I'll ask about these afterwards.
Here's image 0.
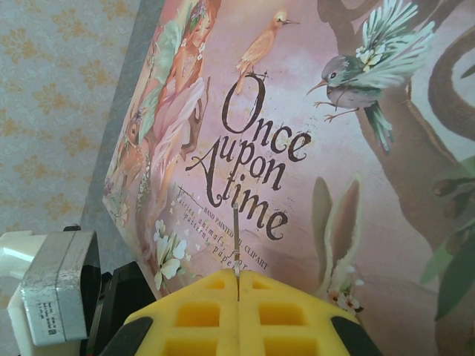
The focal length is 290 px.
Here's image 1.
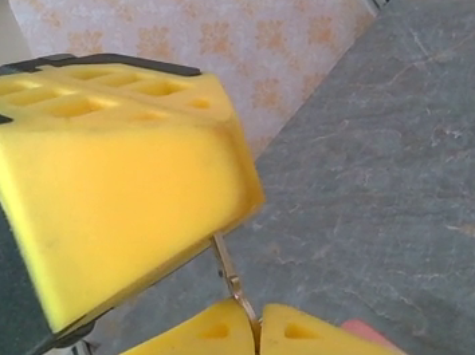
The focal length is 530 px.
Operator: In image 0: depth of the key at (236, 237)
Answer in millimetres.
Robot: 112 millimetres.
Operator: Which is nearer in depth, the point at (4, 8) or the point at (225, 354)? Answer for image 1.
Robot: The point at (225, 354).
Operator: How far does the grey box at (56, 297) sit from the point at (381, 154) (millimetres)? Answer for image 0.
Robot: 143 millimetres.
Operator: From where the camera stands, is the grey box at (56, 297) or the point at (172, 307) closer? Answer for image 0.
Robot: The point at (172, 307).
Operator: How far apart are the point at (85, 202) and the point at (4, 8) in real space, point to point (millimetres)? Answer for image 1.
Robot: 89 millimetres.
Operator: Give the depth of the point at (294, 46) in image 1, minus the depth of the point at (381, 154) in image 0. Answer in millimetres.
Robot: 752 millimetres.
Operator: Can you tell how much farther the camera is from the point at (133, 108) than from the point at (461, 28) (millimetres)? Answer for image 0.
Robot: 154 millimetres.
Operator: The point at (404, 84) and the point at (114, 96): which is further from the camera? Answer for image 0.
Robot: The point at (114, 96).
